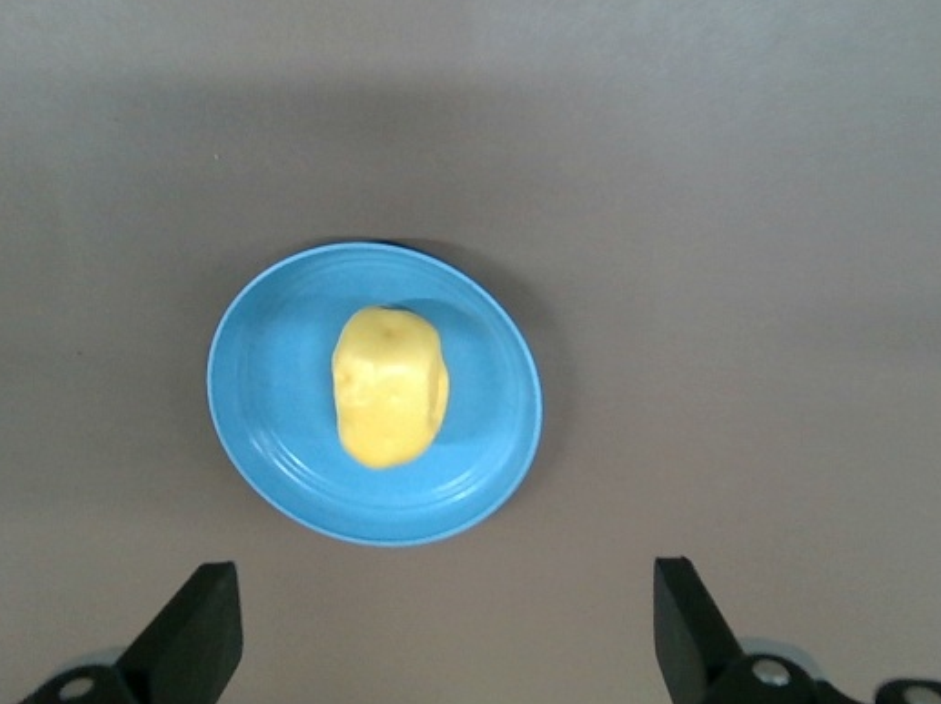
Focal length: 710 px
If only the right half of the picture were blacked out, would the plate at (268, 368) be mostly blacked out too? no
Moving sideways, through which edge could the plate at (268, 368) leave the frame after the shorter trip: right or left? left
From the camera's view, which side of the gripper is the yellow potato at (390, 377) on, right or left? left
